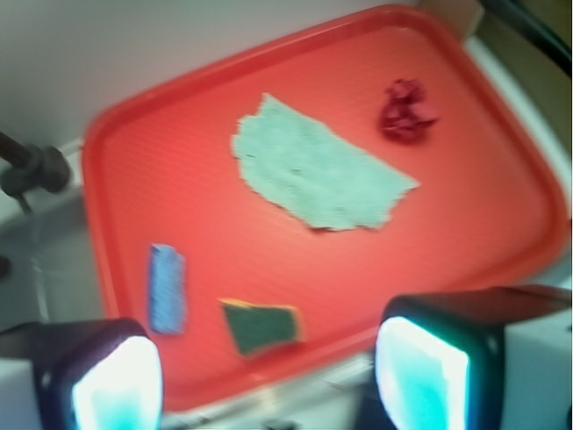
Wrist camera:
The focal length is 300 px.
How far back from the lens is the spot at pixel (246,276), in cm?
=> 26.1 centimeters
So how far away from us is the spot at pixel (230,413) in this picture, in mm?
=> 234 millimeters
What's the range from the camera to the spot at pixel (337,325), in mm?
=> 243 millimeters
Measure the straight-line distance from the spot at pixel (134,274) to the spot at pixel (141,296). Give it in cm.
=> 2.2 centimeters
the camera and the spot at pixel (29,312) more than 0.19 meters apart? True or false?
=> true
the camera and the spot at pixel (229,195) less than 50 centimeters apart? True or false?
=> true
